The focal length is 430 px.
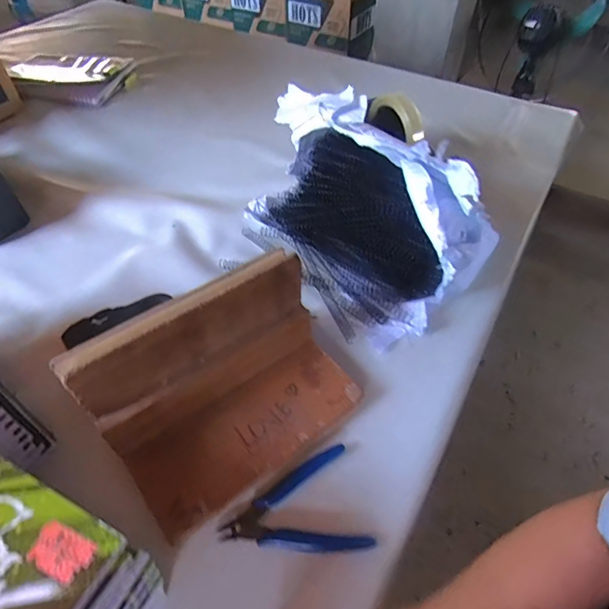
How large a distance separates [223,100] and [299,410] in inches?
24.51

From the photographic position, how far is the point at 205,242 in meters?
0.572

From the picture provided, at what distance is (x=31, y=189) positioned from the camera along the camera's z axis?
0.622 metres

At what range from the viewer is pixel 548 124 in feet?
2.624

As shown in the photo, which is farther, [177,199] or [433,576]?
[433,576]

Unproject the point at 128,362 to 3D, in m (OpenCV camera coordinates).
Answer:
(-0.134, 0.044, 0.330)

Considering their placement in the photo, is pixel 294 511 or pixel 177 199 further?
pixel 177 199

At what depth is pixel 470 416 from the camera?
124.9cm

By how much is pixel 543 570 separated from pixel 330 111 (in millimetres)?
493

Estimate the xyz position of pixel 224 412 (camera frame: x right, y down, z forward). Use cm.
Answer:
(-7.5, 10.1, 40.5)

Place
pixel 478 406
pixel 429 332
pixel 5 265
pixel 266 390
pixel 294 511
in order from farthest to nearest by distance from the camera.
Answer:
pixel 478 406 → pixel 5 265 → pixel 429 332 → pixel 266 390 → pixel 294 511

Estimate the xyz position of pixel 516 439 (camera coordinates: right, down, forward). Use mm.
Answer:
(594, 378, 1214)

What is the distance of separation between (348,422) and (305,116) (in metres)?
0.372

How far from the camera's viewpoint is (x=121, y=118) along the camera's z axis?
763 millimetres

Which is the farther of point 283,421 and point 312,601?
point 283,421

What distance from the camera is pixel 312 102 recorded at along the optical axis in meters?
0.538

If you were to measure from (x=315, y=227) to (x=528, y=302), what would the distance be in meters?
1.436

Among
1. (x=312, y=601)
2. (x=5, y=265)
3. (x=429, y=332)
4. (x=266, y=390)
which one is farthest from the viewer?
(x=5, y=265)

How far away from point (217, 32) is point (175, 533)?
3.620 feet

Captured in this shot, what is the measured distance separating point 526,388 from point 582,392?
0.151 meters

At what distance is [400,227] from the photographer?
48.3 cm

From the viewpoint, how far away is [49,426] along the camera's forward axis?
41.3 centimetres

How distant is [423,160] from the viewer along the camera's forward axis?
40.2 cm
